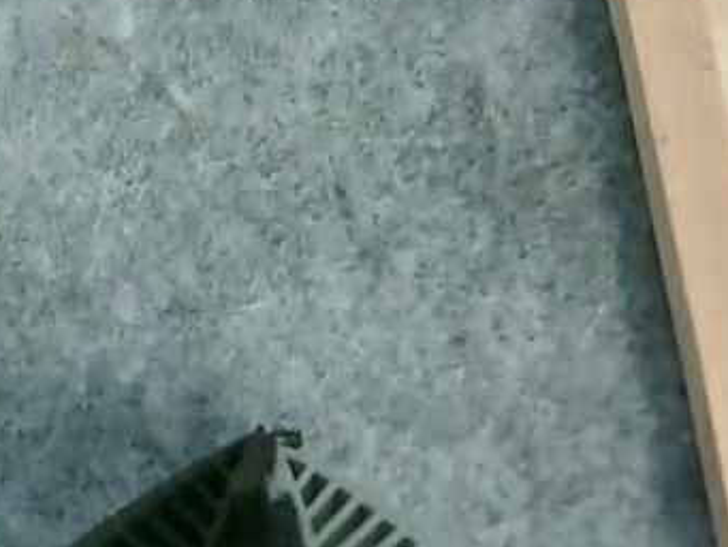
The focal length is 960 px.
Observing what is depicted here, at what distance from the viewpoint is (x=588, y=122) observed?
5.40 inches

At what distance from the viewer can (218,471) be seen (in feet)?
0.390

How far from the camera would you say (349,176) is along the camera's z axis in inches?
5.45

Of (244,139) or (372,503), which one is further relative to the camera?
(244,139)

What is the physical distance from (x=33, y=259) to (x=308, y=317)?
42 mm

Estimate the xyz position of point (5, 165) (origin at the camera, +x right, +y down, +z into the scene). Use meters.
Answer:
(-0.054, -0.016, 0.142)

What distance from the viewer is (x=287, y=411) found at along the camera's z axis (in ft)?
0.441

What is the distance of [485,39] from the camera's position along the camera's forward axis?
0.140 meters

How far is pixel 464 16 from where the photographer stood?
0.141 m

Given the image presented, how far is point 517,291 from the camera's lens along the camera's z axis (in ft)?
0.442

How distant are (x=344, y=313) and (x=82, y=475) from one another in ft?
0.145

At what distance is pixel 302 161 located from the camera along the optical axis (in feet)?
0.457

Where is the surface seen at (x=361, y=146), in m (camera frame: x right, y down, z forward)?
(0.000, -0.018, 0.139)

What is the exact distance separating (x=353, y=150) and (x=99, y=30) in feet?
0.140

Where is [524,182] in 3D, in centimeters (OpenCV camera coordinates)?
(2.2, -1.3, 13.7)

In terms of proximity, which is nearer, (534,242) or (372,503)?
(372,503)

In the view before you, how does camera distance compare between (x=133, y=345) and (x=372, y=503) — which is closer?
(x=372, y=503)

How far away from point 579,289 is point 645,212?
1.4 cm

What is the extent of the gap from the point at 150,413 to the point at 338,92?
5.3 cm

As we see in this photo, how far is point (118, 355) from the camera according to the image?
0.137m

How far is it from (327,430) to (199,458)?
1.9 centimetres
